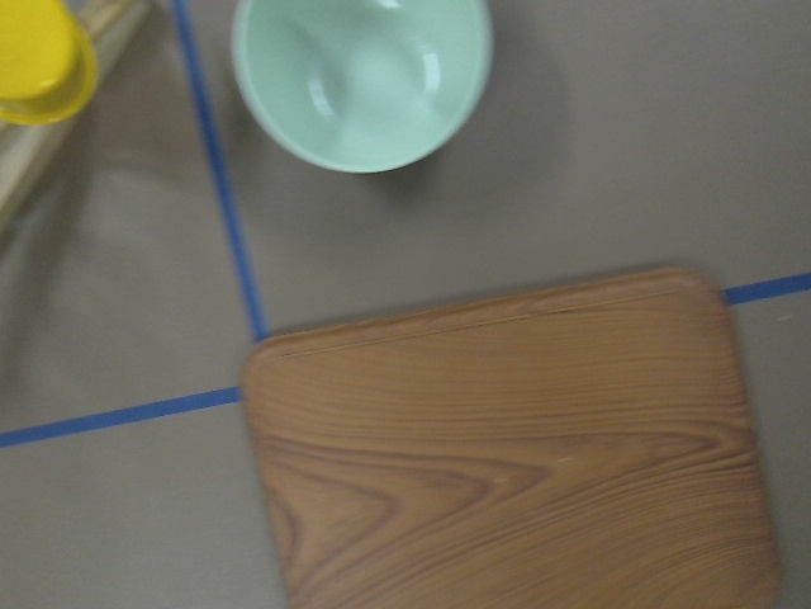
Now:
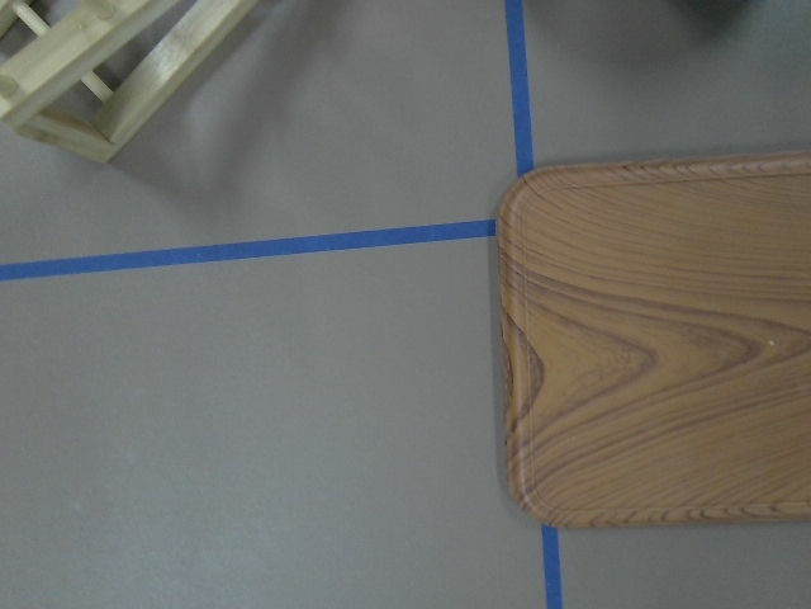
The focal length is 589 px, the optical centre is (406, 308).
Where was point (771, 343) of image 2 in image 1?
[500, 480]
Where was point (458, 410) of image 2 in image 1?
[237, 563]
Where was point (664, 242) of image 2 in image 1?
[385, 396]
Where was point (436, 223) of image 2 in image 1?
[191, 396]
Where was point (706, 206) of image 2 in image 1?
[417, 357]
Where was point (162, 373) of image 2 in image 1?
out of view
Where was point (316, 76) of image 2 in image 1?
[69, 278]
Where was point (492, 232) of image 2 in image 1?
[241, 398]
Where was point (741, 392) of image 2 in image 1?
[482, 528]
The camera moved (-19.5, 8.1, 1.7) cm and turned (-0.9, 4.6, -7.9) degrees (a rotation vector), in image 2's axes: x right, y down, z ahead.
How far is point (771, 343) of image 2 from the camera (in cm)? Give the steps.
Match in image 1: (500, 480)
Lens distortion: small
Without the rotation = (500, 480) rotated by (0.9, -4.6, 7.9) degrees = (428, 477)
Shift in x = 428 - 771 = -343 px
Pixels from centre = 428 - 406 = 22 px
Depth = (focal length · move right - pixels from centre · move ahead) / shift = (589 · (-19.5) - 22 · 1.7) / (-343) = (-11485.5 - 37.4) / (-343) = -11522.9 / (-343) = 33.6 cm
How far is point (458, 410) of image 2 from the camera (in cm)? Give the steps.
Match in image 1: (237, 563)
Lens distortion: small
Without the rotation = (237, 563) rotated by (0.9, -4.6, 7.9) degrees = (152, 530)
Shift in x = 152 - 458 = -306 px
Pixels from centre = 152 - 406 = -254 px
Depth = (focal length · move right - pixels from centre · move ahead) / shift = (589 · (-19.5) - (-254) · 1.7) / (-306) = (-11485.5 - (-431.8)) / (-306) = -11053.7 / (-306) = 36.1 cm
